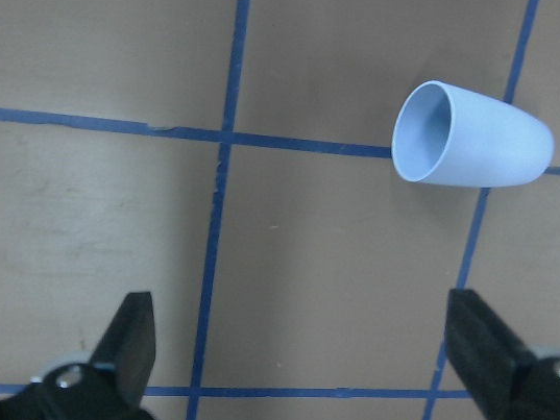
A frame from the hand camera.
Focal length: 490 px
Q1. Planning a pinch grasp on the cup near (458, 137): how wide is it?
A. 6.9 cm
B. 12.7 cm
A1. A

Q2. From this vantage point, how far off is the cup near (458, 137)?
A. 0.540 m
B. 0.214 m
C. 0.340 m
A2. C

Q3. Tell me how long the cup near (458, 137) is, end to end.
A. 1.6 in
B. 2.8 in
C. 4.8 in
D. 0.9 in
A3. C

